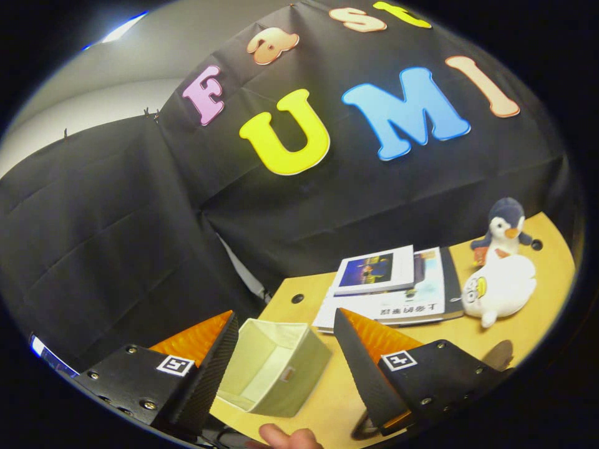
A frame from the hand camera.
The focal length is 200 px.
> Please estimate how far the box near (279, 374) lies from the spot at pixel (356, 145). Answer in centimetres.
around 72.4cm
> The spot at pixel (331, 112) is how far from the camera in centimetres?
around 58.9cm
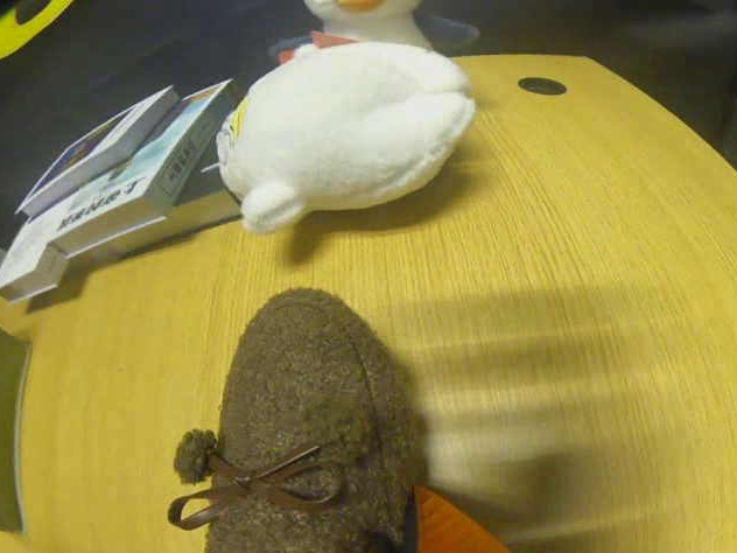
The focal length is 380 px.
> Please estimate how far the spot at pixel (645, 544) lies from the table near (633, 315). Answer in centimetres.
around 15.5cm
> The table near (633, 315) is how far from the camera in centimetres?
around 19.0cm
